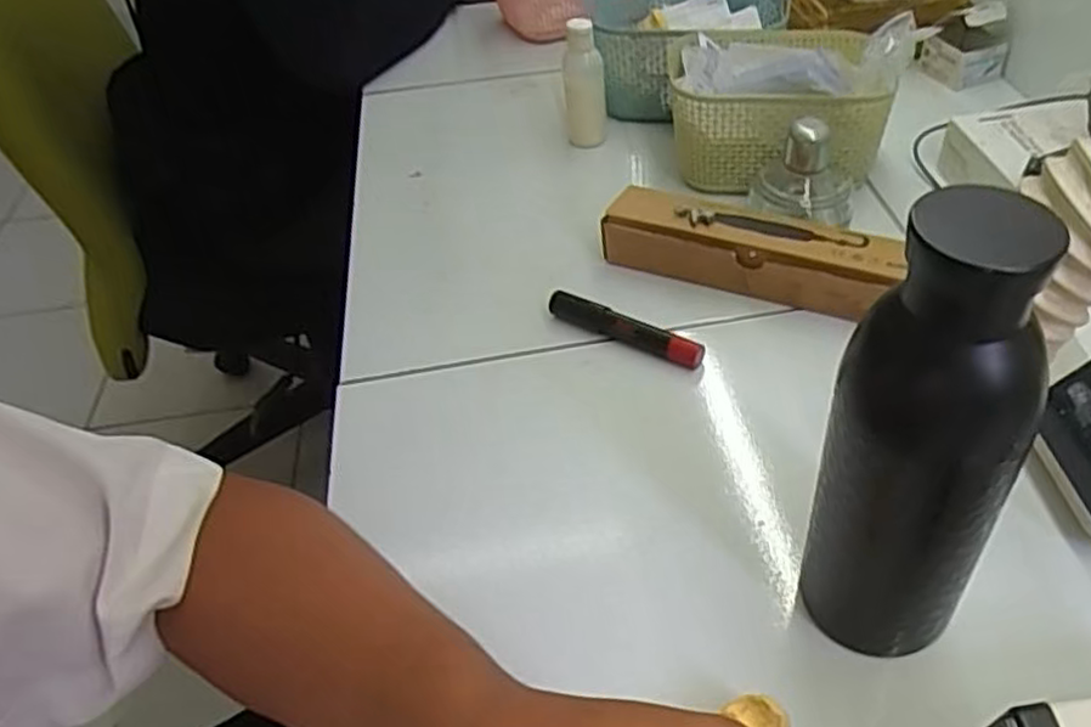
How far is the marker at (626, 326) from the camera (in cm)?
52.3
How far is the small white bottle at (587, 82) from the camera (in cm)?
67.0
